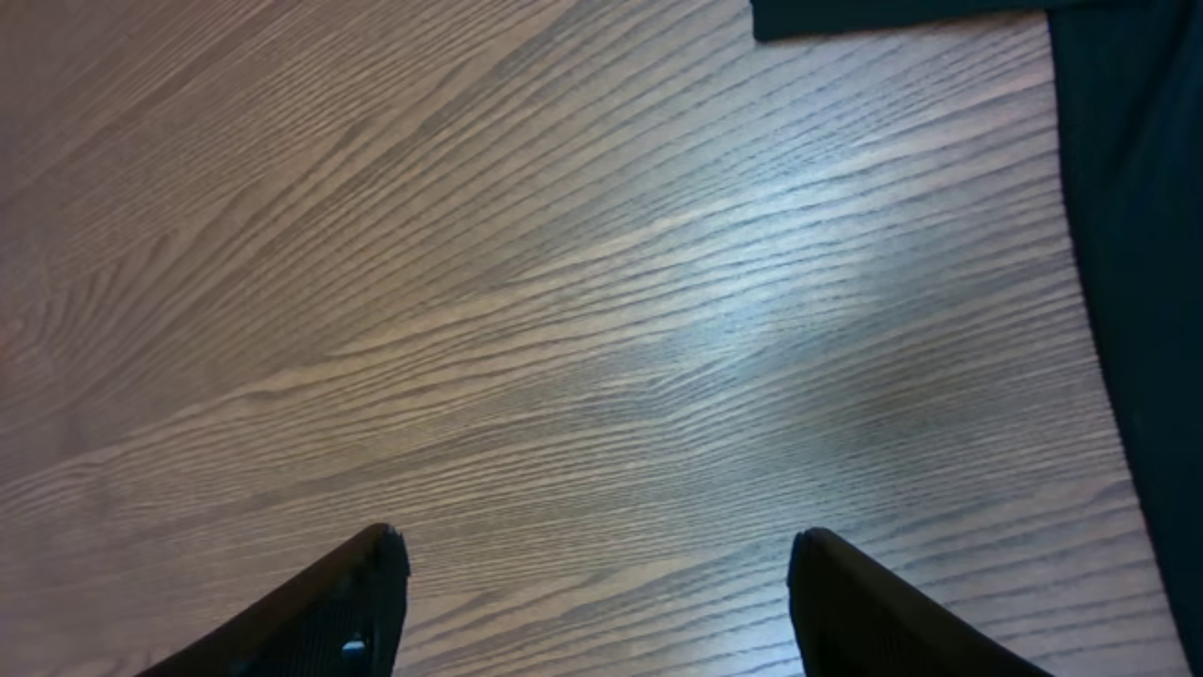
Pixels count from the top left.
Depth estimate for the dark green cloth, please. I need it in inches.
The dark green cloth is at a depth of 8.7 in.
